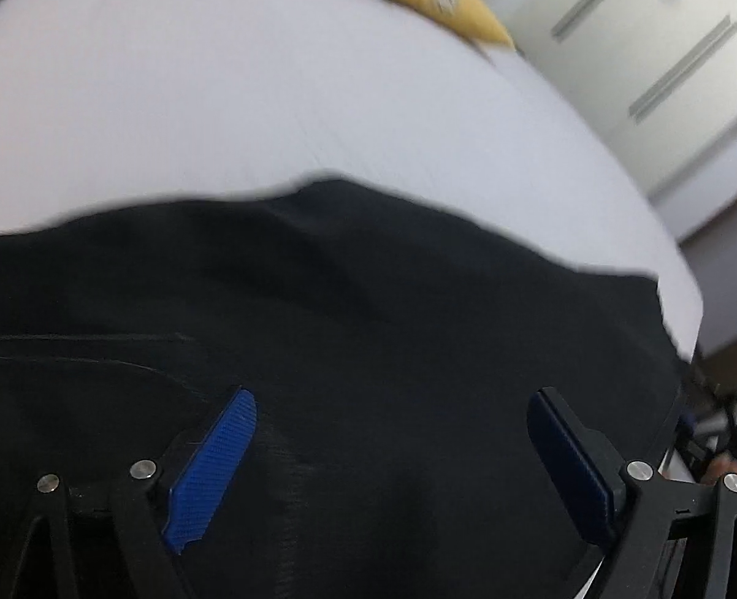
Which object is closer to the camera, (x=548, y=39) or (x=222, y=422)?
(x=222, y=422)

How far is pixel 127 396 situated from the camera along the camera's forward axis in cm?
12.2

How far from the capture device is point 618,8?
1.372m

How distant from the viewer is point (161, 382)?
13.2cm

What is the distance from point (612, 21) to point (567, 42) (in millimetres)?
363

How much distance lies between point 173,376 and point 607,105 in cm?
249.5

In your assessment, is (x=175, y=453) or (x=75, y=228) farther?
(x=75, y=228)

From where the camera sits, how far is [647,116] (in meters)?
1.554

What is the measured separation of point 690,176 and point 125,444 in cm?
255.9

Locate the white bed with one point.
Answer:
(217, 94)

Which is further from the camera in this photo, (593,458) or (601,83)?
(601,83)

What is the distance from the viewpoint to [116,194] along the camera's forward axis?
0.169 m

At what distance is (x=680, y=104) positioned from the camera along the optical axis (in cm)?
137.0

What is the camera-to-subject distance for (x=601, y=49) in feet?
5.218

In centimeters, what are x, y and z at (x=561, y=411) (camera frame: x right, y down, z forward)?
(5.3, 3.2, 9.2)

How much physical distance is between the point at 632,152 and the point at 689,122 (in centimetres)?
44.5

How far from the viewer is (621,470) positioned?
65 mm

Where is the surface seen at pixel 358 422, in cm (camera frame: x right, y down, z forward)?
(-0.5, 5.5, 16.5)

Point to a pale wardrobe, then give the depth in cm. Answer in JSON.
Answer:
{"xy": [647, 27], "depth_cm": 129.4}
